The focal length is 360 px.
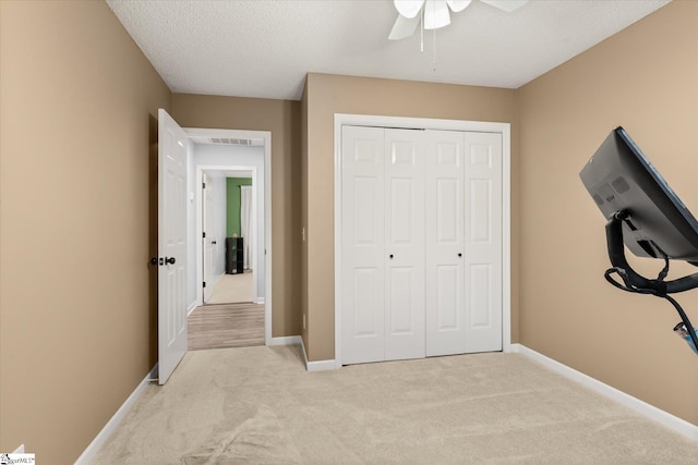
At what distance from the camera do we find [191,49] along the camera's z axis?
263cm

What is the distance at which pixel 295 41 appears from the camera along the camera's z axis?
2533 mm

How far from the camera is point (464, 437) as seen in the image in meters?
2.05

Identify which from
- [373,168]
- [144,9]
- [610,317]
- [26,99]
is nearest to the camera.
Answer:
[26,99]

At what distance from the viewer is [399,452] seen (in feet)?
6.27

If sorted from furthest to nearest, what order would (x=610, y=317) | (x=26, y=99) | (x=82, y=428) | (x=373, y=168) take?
(x=373, y=168) → (x=610, y=317) → (x=82, y=428) → (x=26, y=99)

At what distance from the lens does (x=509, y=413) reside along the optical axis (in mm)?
2293

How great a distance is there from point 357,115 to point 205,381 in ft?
8.25

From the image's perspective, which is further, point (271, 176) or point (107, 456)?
point (271, 176)

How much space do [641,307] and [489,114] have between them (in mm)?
2027

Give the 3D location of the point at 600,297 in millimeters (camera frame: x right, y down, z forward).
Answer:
(1842, 479, 2621)

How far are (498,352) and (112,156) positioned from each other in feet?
11.6

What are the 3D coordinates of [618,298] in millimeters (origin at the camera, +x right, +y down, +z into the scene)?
(1871, 461, 2480)

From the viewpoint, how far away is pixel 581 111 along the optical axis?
274 centimetres

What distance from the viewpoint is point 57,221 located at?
5.22 feet

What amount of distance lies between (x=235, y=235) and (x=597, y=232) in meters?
7.57

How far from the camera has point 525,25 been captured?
2373mm

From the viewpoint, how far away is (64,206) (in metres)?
1.65

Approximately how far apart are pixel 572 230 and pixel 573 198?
0.25 m

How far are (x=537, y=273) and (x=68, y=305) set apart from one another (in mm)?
3423

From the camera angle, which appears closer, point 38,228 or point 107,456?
point 38,228

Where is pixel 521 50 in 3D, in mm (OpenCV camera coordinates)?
(1309, -1379, 2709)

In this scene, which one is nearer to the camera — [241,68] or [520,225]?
[241,68]
